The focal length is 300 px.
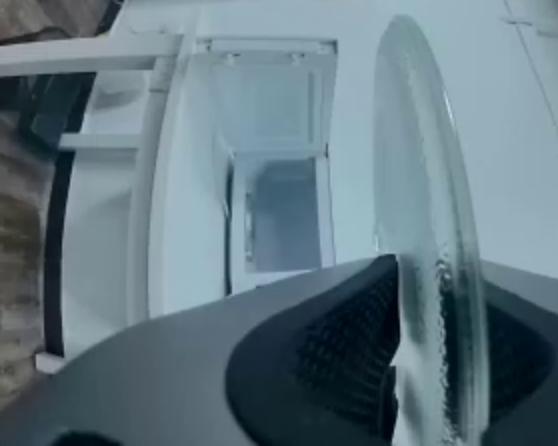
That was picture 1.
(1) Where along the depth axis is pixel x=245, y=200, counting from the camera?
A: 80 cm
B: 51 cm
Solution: A: 80 cm
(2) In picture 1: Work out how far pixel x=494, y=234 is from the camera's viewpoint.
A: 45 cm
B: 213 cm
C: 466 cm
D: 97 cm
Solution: D: 97 cm
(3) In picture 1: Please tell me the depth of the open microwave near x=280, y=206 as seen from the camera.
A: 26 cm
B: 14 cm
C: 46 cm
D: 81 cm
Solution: D: 81 cm
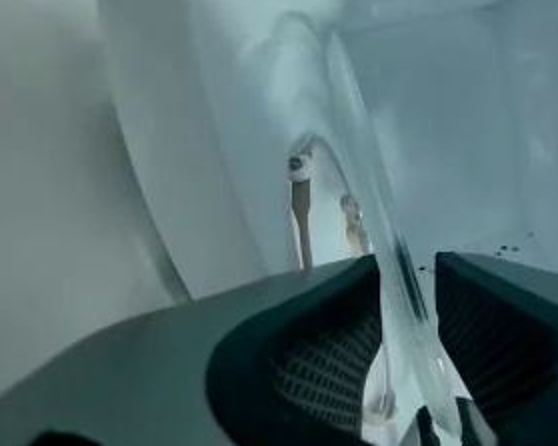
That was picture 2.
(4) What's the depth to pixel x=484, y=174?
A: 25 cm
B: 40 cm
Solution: A: 25 cm
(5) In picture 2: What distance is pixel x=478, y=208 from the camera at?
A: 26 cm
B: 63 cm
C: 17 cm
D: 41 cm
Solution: A: 26 cm
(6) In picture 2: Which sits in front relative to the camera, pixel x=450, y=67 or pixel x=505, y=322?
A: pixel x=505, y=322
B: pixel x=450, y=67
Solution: A: pixel x=505, y=322
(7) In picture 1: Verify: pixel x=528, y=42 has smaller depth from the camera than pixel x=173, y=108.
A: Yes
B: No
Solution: B: No
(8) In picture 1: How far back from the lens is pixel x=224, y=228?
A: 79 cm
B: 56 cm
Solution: A: 79 cm
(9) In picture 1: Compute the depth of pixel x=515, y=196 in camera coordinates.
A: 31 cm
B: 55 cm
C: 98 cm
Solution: C: 98 cm
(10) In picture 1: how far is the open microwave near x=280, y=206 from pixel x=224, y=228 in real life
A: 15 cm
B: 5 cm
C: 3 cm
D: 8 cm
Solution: A: 15 cm
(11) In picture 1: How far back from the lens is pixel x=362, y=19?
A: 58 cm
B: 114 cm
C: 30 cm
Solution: B: 114 cm
